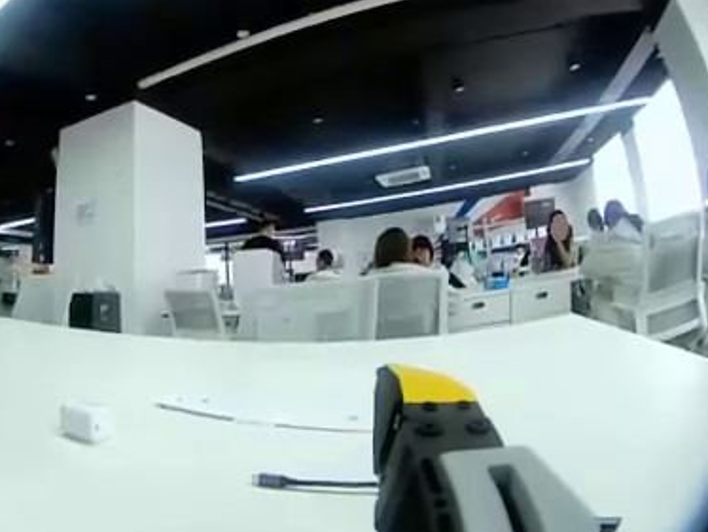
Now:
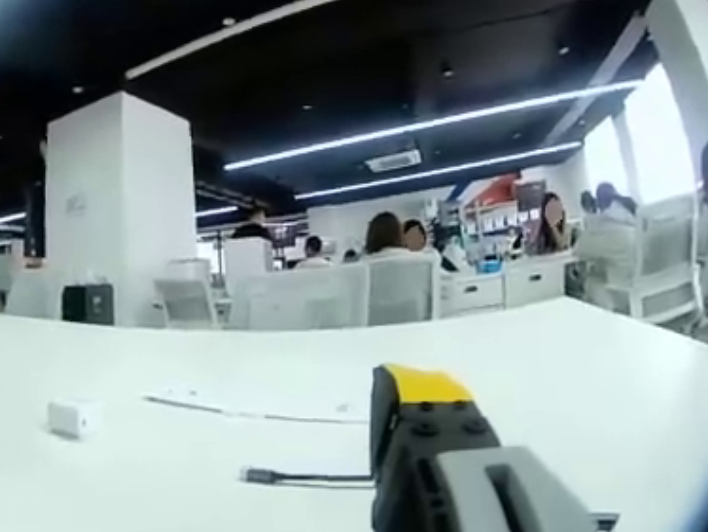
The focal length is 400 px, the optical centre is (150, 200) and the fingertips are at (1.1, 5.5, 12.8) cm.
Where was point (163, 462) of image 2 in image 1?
[176, 467]
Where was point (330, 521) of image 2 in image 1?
[337, 525]
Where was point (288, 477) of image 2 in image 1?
[298, 482]
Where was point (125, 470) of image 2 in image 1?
[138, 474]
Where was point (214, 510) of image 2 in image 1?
[222, 513]
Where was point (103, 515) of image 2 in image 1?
[117, 517]
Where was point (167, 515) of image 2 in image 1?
[180, 518]
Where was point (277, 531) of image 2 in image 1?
out of view
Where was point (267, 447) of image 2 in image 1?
[278, 454]
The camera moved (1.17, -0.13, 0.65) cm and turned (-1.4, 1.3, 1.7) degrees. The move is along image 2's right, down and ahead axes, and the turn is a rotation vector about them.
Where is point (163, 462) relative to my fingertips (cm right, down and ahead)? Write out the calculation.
In image 1: (176, 467)
Lens distortion: too large to triangulate
Estimated depth ≈ 29.2 cm
Right of the camera ≈ 1.1 cm
Down from the camera ≈ 22.7 cm
Offset = (right, down, depth) - fingertips = (1.1, 22.7, 29.2) - (1.1, 5.5, 12.8) = (0.0, 17.2, 16.4) cm
Would closing now pinch that exact spot? no
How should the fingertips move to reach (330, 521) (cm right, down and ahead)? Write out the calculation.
In image 1: (337, 525)
Lens distortion: too large to triangulate
Estimated depth ≈ 16.6 cm
Right of the camera ≈ 11.0 cm
Down from the camera ≈ 19.6 cm
Offset = (right, down, depth) - fingertips = (11.0, 19.6, 16.6) - (1.1, 5.5, 12.8) = (9.9, 14.1, 3.8) cm
Would closing now pinch that exact spot? no
